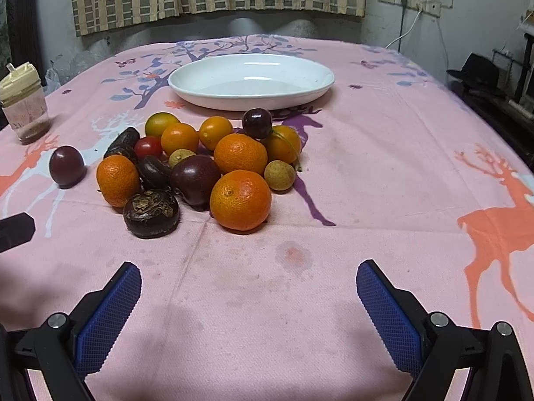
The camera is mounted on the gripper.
Would the robot find the orange at (239, 200) too wide for its fingers, which open to 20 mm?
Answer: yes
Is the white plate at (232, 83) farther from the camera than the orange at (239, 200)? Answer farther if so, closer if not.
Answer: farther
Relative to where the white plate at (232, 83) is in the frame, is the orange at (239, 200) up or down?
Answer: down
